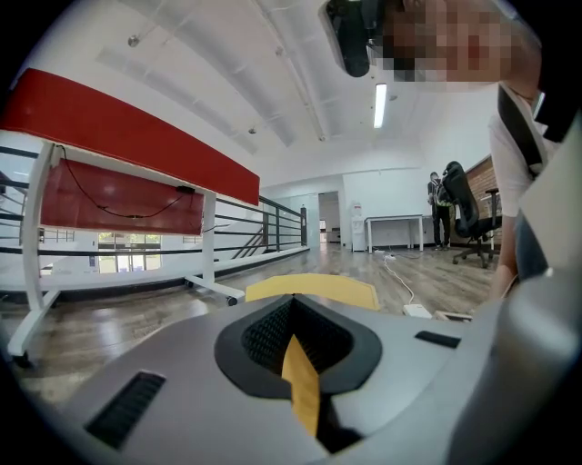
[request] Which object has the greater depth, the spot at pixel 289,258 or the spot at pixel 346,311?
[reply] The spot at pixel 289,258.
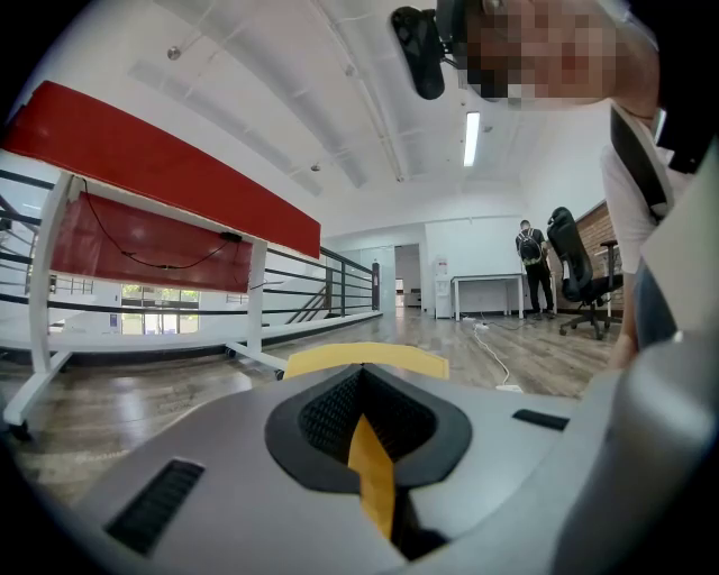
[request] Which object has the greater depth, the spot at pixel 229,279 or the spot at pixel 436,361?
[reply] The spot at pixel 229,279.
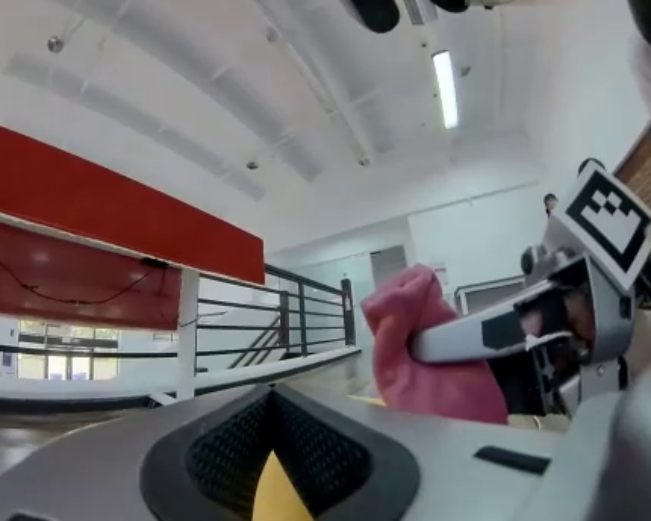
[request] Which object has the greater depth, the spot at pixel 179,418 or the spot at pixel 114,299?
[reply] The spot at pixel 114,299.
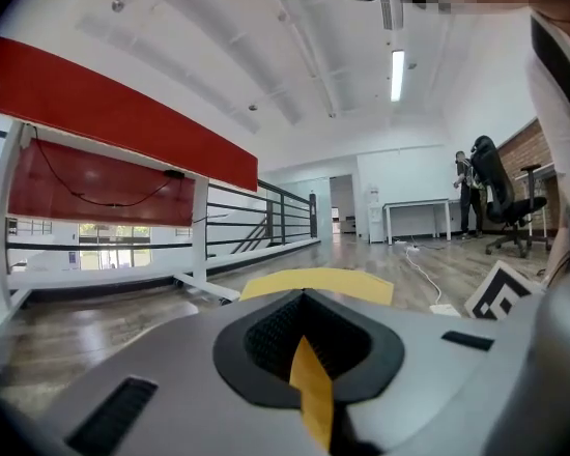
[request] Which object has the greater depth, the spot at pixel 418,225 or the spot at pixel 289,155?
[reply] The spot at pixel 289,155.
